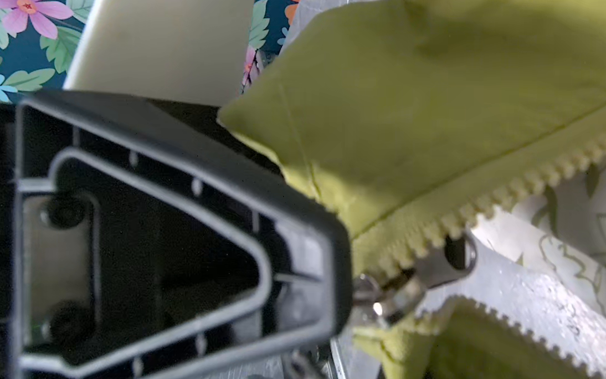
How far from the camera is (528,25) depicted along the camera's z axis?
0.328ft

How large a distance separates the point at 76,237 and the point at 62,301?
0.013 meters

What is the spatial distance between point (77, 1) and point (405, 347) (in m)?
0.553

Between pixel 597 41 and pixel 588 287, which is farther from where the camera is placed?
pixel 588 287

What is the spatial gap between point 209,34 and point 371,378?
22.2cm

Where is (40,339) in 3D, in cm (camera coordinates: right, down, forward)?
(-5.3, 2.9, 9.7)

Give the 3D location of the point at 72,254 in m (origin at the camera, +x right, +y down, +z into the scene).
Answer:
(-0.048, 0.013, 0.098)

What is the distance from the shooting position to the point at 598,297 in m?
0.111

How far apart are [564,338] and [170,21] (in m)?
0.183

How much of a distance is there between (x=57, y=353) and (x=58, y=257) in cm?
1.8

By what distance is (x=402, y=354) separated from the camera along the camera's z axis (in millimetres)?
76

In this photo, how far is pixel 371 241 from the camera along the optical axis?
80mm

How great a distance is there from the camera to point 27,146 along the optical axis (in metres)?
0.095

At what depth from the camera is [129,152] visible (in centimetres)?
8.7

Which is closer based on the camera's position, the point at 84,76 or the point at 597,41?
the point at 597,41

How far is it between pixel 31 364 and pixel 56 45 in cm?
52.9

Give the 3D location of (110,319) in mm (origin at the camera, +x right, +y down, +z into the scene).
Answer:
(-42, 27, 101)

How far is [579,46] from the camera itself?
83 mm

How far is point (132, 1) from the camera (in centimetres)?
12.1

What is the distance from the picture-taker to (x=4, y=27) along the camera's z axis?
1.664 ft

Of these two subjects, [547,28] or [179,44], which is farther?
[179,44]
